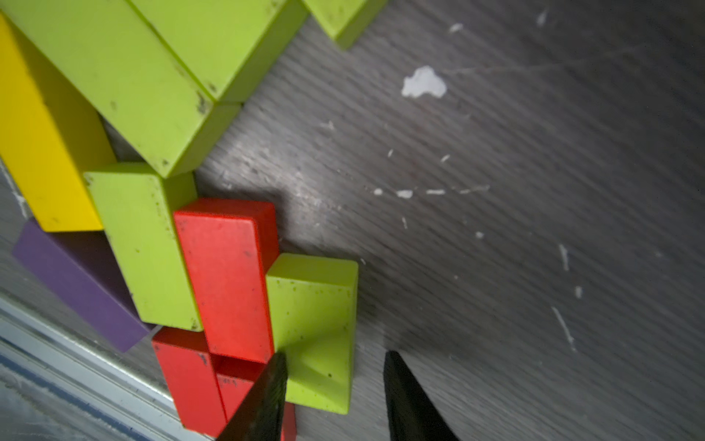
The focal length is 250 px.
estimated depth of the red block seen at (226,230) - 0.08 m
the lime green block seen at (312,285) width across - 0.03 m
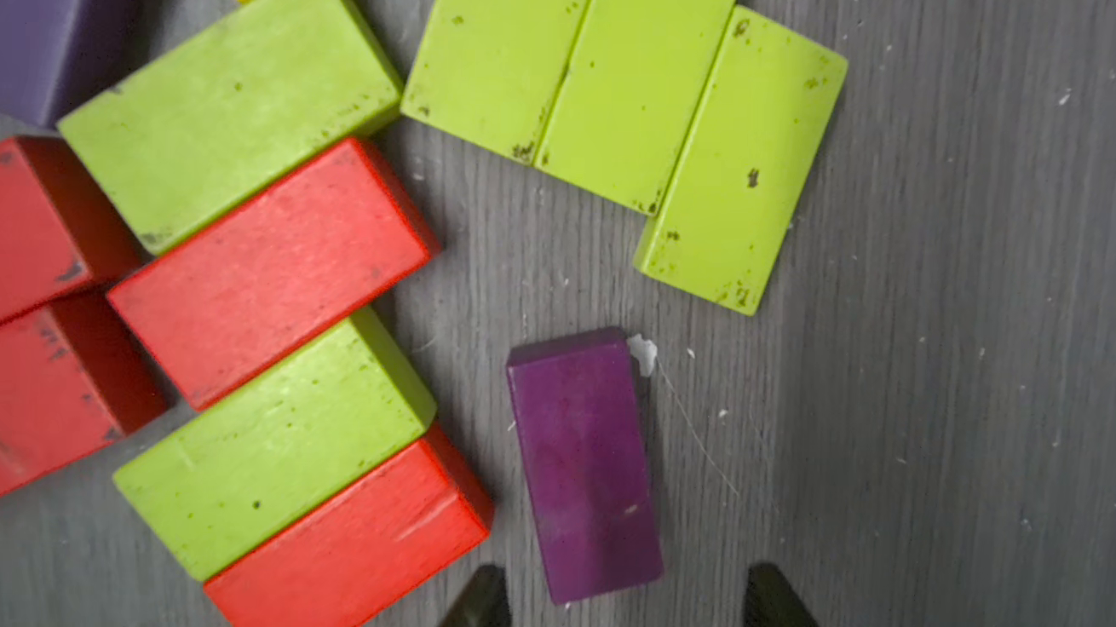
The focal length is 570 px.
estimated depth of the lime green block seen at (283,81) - 0.12 m
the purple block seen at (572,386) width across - 0.03 m
